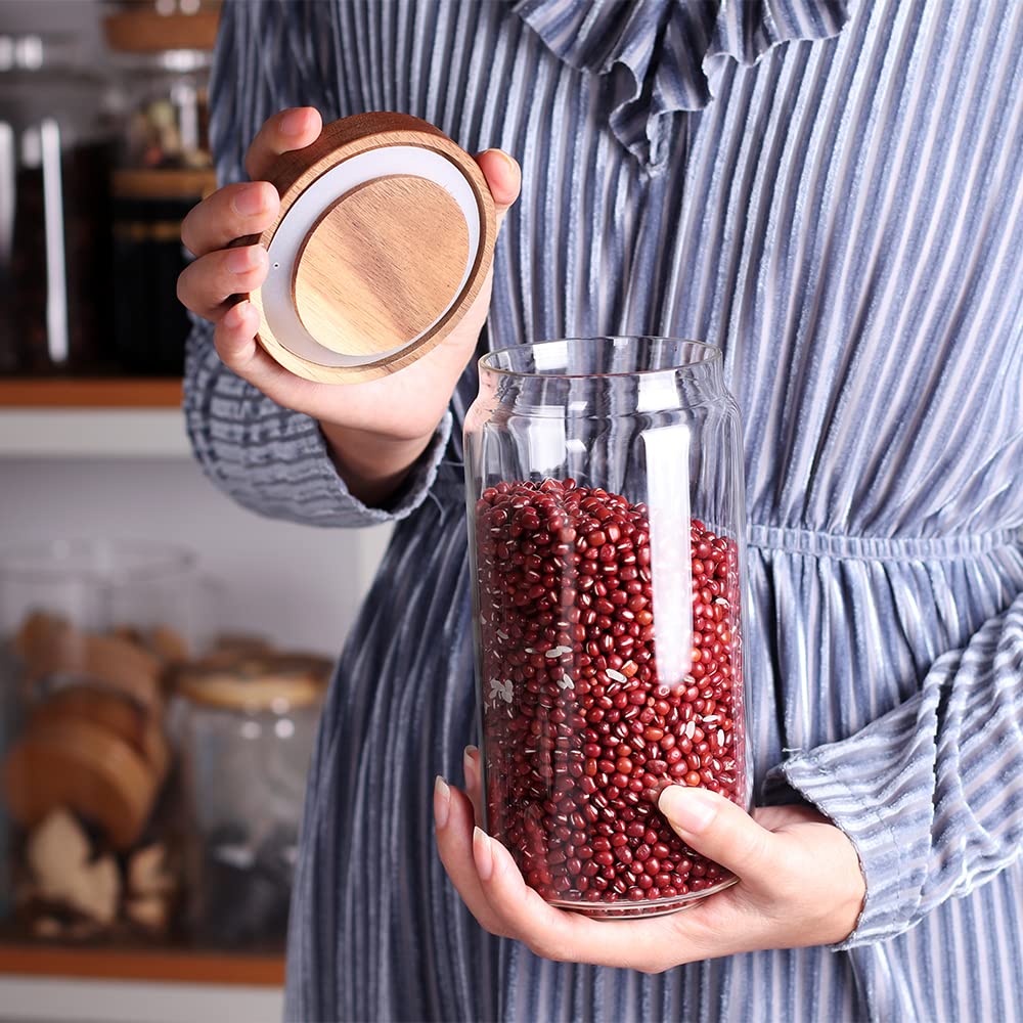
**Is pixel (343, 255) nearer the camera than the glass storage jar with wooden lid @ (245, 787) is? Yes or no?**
Yes

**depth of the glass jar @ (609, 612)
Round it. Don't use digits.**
Sixty-five centimetres

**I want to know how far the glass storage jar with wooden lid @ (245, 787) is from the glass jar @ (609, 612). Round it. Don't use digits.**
Seventy-three centimetres

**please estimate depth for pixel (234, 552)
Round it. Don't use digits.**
One hundred fifty-two centimetres

